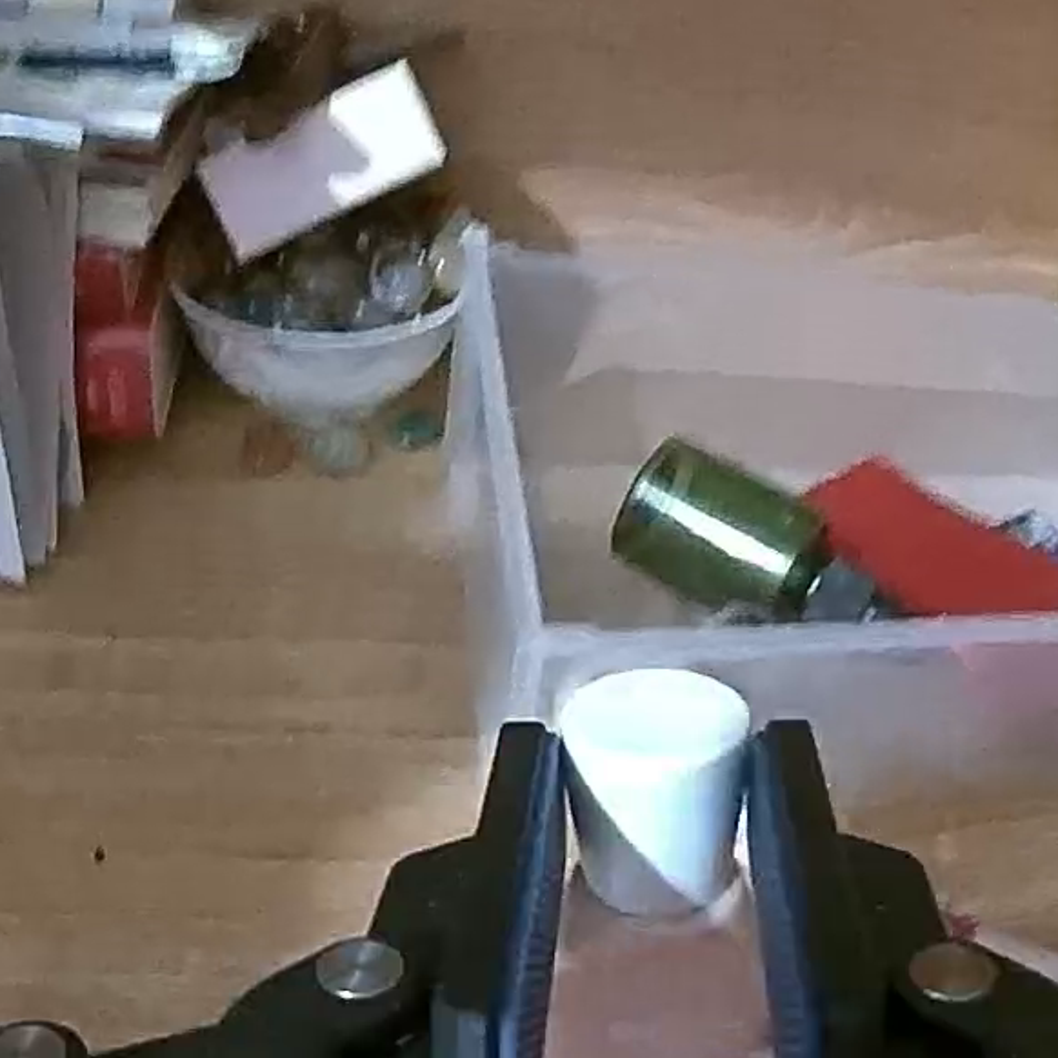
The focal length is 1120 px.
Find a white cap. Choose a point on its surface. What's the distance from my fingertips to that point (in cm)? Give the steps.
Where the fingertips would meet: pixel (661, 775), depth ≈ 13.1 cm
White cap: pixel (649, 813), depth ≈ 11.6 cm
Ahead = object depth - fingertip depth = 11.6 - 13.1 = -1.5 cm
Right of the fingertips ≈ -0.1 cm
Down from the fingertips ≈ 0.0 cm
Straight-line distance = sqrt(ahead^2 + right^2 + down^2) = sqrt((-1.5)^2 + (-0.1)^2 + 0.0^2) = 1.5 cm
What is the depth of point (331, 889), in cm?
24.0
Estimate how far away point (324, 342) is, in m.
0.320
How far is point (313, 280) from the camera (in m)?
0.326
